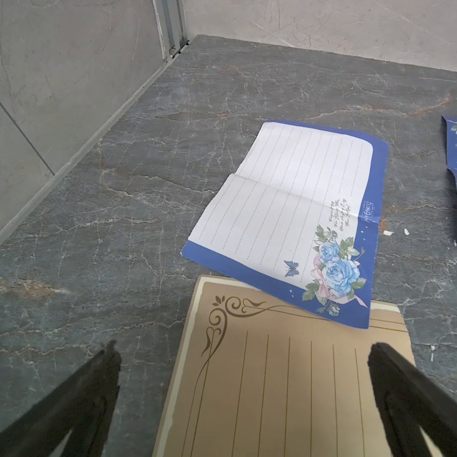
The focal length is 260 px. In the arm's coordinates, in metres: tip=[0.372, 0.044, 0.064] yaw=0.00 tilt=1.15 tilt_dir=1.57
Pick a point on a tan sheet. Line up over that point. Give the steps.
Tan sheet: at (272, 387)
Spot straight below the gripper: (244, 384)
Offset right in the image ≈ 0.015 m
Offset up in the image ≈ -0.001 m
Image right, in the arm's axes = (cos(yaw), sin(yaw)) = (cos(0.00), sin(0.00)) = (1.000, 0.000)
Image up, in the arm's axes = (-sin(yaw), cos(yaw)) = (0.000, 1.000)
Move = offset right · image right + offset up · image up = 0.015 · (1.000, 0.000) + (-0.001) · (0.000, 1.000) = (0.015, -0.001) m
New position = tip + move = (0.372, 0.044) + (0.015, -0.001) = (0.387, 0.043) m
Distance to move = √(0.015² + (-0.001)²) = 0.015 m
Lined up before the move (within 0.02 m)? 0.015 < 0.02, so yes
